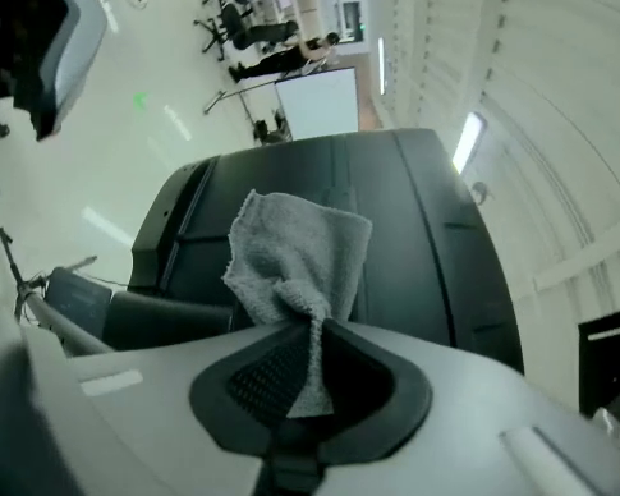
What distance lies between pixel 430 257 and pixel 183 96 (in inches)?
93.17

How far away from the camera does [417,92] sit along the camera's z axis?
227.4cm

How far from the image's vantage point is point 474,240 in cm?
24.6

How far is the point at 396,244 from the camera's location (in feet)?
0.84

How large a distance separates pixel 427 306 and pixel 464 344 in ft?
0.23

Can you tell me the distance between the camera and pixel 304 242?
4.96 inches

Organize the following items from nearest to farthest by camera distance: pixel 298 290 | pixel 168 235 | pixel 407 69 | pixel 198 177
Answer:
pixel 298 290
pixel 168 235
pixel 198 177
pixel 407 69

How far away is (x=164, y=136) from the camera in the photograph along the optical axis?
4.228 feet

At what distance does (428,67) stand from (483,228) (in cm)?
324.0

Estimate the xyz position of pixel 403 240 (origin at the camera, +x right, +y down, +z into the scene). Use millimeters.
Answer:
(132, -8, 257)

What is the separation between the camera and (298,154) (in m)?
0.39

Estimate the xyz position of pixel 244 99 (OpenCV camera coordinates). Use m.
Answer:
(-1.087, -2.360, 2.482)

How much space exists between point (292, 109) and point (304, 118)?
19.3cm

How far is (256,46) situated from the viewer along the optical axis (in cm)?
239.9

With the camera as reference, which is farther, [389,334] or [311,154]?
[311,154]

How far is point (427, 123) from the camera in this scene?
7.499 feet

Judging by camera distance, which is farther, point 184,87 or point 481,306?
point 184,87

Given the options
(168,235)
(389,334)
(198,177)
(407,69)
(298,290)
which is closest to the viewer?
(389,334)

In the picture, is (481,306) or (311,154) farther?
(311,154)

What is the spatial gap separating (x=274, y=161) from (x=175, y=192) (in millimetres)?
247

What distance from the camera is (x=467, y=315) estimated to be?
0.660ft

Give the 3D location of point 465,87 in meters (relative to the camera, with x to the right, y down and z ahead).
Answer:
(1.442, -1.431, 1.087)

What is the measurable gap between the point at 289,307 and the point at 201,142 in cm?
232.6
